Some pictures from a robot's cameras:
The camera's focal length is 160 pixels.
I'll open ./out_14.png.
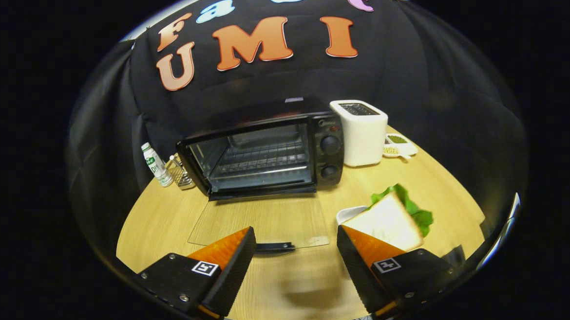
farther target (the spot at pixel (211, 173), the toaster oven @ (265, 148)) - the toaster oven @ (265, 148)
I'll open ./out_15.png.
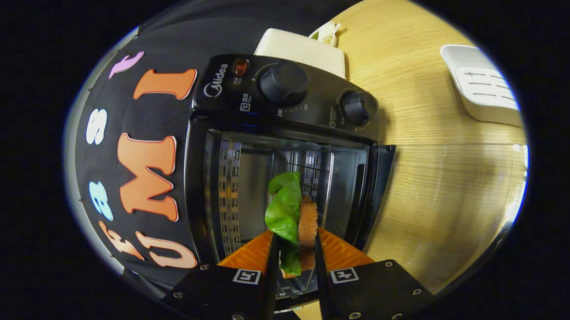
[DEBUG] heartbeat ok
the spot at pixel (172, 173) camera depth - 47 cm
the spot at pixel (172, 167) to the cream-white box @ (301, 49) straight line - 55 cm
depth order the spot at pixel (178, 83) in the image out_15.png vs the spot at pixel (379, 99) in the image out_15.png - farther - the spot at pixel (178, 83) in the image out_15.png
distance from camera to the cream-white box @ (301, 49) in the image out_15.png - 17 cm
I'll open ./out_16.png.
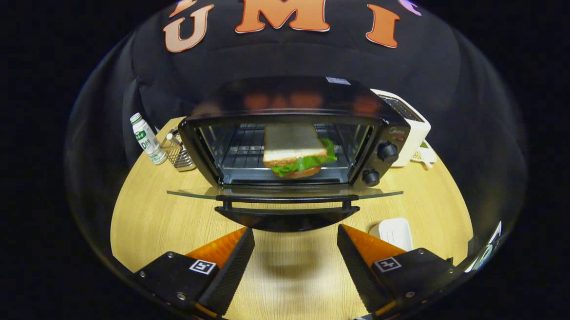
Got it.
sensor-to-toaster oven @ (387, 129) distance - 18 cm
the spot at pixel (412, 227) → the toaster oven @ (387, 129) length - 26 cm
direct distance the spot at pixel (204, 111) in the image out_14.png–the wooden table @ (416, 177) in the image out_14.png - 95 cm
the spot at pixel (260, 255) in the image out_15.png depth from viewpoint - 9 cm
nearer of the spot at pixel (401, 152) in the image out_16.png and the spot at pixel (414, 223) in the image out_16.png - the spot at pixel (414, 223) in the image out_16.png
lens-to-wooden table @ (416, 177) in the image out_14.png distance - 34 cm
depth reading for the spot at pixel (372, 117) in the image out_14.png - 32 cm
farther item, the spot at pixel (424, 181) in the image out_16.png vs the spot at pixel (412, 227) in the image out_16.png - the spot at pixel (424, 181) in the image out_16.png
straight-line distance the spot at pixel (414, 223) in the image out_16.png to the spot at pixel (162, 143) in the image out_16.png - 64 cm
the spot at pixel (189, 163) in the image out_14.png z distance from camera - 30 cm
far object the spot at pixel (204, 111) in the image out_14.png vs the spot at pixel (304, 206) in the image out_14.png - the spot at pixel (204, 111) in the image out_14.png
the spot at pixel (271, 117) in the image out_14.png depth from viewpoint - 28 cm
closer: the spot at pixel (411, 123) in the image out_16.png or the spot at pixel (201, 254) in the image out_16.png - the spot at pixel (201, 254) in the image out_16.png
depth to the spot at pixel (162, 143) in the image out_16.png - 31 cm
